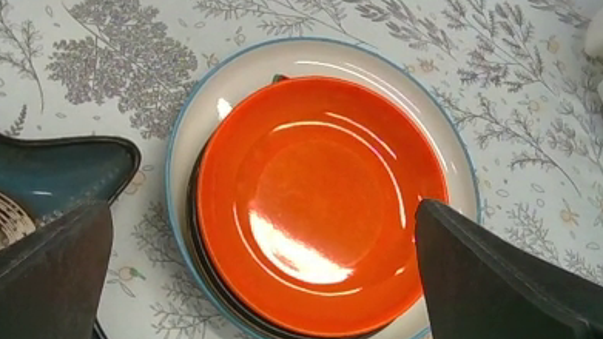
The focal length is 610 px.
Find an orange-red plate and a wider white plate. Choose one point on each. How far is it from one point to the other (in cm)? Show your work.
Orange-red plate: at (316, 173), depth ≈ 36.6 cm
Wider white plate: at (247, 70), depth ≈ 39.2 cm
Difference in the image plane ≈ 7.8 cm
Depth difference = 39.2 − 36.6 = 2.6 cm
Distance = √(difference in the image plane² + depth difference²) = √(7.8² + 2.6²) = 8.2 cm
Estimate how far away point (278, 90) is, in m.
0.361
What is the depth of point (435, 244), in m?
0.131
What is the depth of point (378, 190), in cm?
37.0
